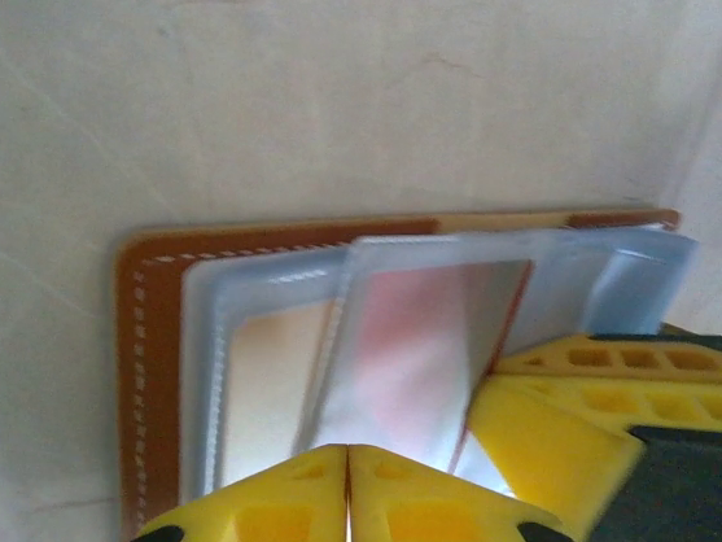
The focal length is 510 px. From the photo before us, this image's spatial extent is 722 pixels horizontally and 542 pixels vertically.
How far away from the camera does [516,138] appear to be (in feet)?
0.343

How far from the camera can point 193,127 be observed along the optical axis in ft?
0.217

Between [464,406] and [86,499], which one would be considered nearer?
[86,499]

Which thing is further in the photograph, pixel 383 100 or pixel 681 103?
pixel 681 103

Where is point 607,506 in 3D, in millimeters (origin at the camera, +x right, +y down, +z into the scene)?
(50, 48, 104)

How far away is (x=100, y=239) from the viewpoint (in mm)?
66

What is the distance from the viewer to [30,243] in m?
0.061

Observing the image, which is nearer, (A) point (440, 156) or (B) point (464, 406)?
(A) point (440, 156)

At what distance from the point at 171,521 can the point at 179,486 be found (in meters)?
0.031

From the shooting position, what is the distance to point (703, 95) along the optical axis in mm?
141

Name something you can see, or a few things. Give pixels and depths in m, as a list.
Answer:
- lifted sleeve [410, 342]: 0.109 m

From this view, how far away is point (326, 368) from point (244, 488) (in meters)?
0.031

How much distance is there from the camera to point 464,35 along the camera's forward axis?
85 mm

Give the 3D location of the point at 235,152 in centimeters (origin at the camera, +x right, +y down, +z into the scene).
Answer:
(-1.8, -1.7, 7.1)

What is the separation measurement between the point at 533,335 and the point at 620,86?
64 mm

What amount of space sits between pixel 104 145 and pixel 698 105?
152 millimetres

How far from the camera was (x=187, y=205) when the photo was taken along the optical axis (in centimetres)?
7.1

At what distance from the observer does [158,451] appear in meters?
0.085
